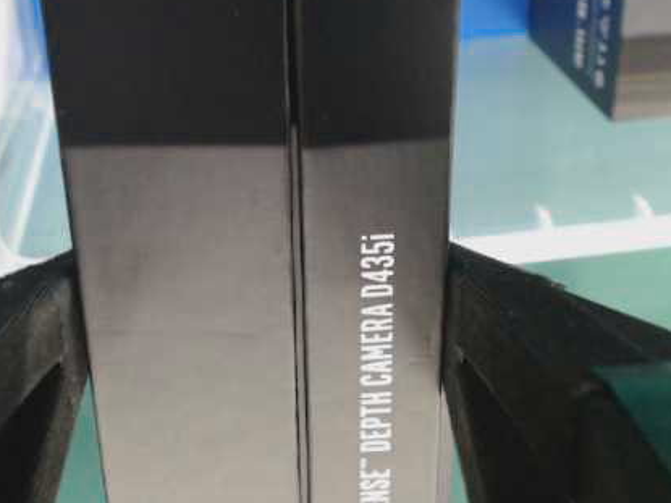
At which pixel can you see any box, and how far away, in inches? (259, 89), 5.4 inches
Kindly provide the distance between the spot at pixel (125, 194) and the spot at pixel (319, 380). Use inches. Approx. 1.6 inches.
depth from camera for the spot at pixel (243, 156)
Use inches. Approx. 5.6 inches.
